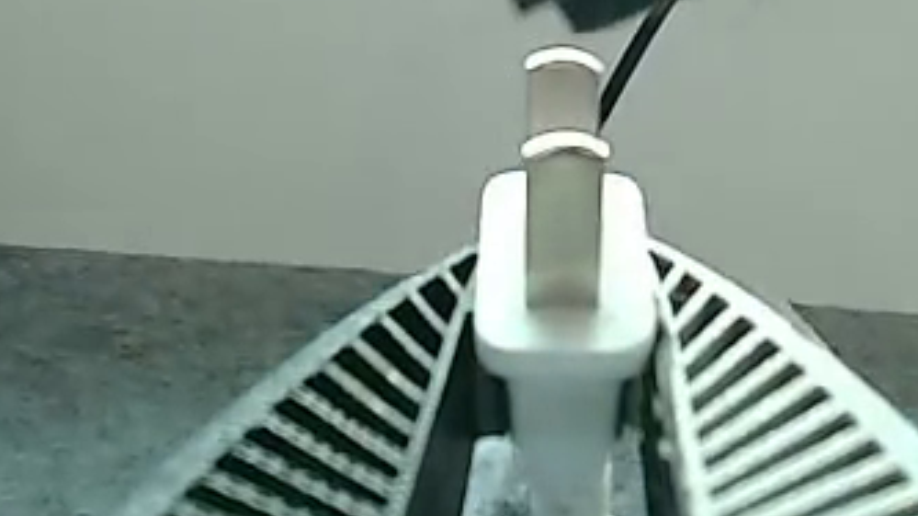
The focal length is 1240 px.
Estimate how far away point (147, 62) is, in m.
0.438
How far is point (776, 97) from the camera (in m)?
0.519
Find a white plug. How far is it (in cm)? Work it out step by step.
Pixel: (566, 271)
Endpoints: (475, 314), (654, 314)
Apparent span = 654 − 475 = 179 px
True span ≈ 1.7 cm
Depth = focal length × true span ÷ apparent span = 1240 × 1.7 ÷ 179 = 11.8 cm
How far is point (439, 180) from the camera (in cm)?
48.8
